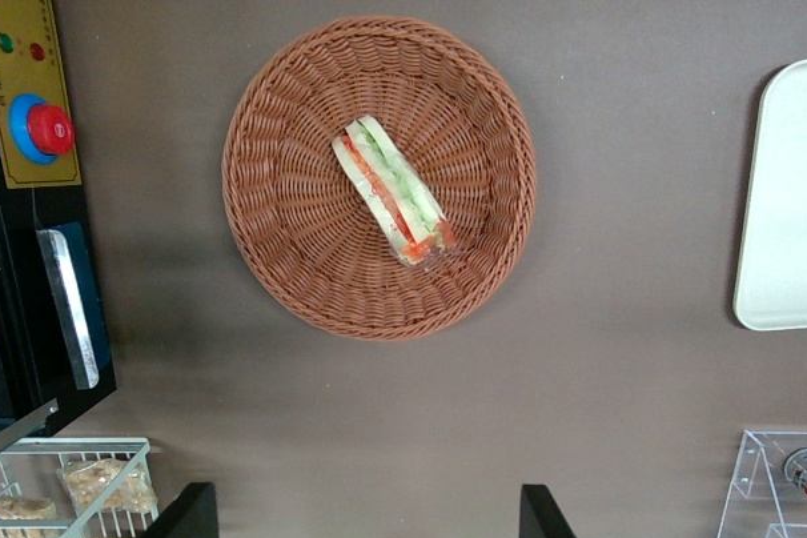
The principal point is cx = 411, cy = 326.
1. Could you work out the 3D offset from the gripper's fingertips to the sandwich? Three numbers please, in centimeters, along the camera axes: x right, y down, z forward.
(-0.5, -16.9, 27.6)
